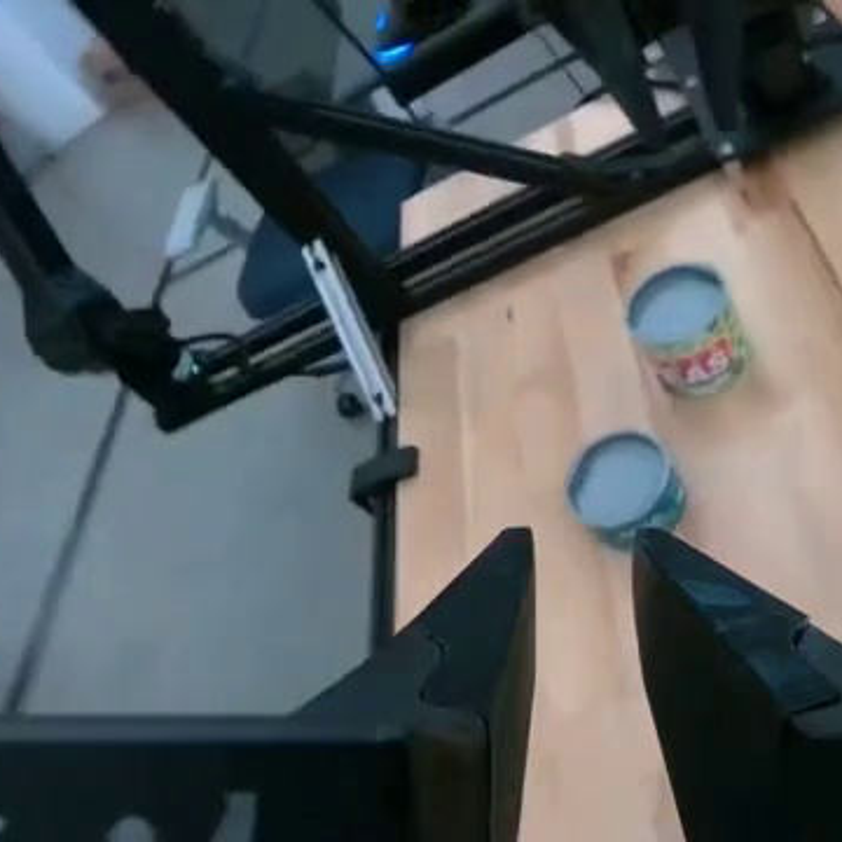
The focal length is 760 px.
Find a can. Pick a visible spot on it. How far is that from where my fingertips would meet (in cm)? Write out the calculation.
Where the fingertips would meet: at (593, 555), depth ≈ 10.9 cm
Can: at (684, 319), depth ≈ 44.7 cm
Ahead = object depth - fingertip depth = 44.7 - 10.9 = 33.8 cm
Right of the fingertips ≈ 8.6 cm
Down from the fingertips ≈ -8.1 cm
Distance = sqrt(ahead^2 + right^2 + down^2) = sqrt(33.8^2 + 8.6^2 + (-8.1)^2) = 35.8 cm
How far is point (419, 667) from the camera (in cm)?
6.6
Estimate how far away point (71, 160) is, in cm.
408.2
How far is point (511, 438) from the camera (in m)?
0.54
